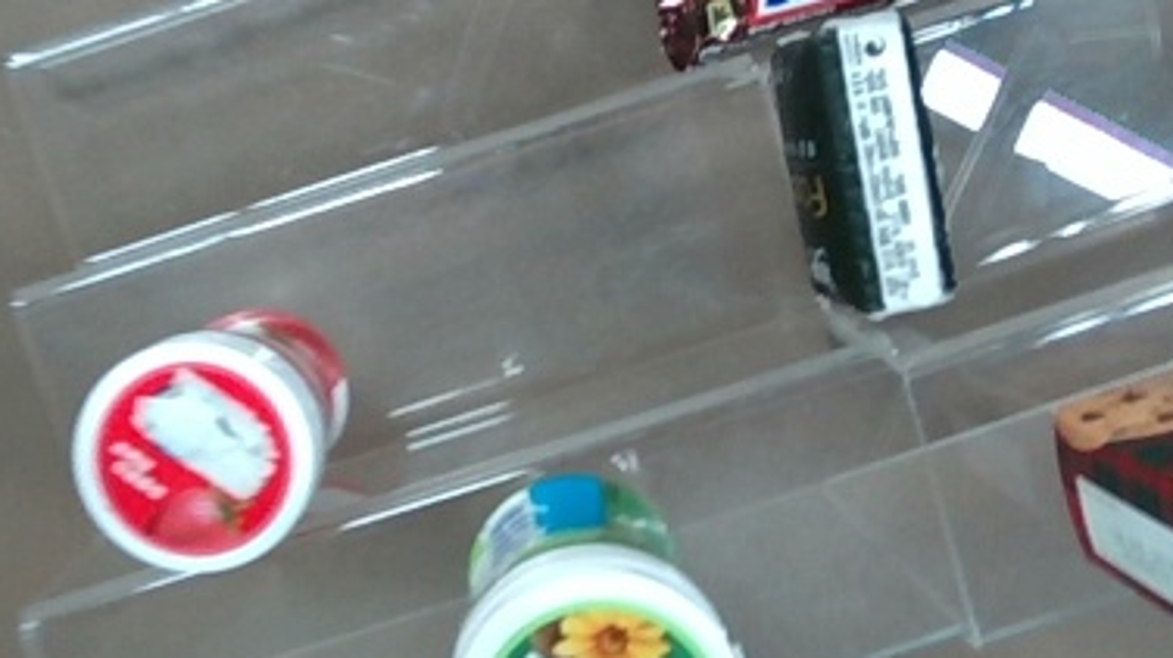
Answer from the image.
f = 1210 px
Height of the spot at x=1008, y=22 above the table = 40 mm
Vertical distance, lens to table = 441 mm
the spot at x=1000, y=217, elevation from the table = 30 mm
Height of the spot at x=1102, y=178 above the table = 38 mm
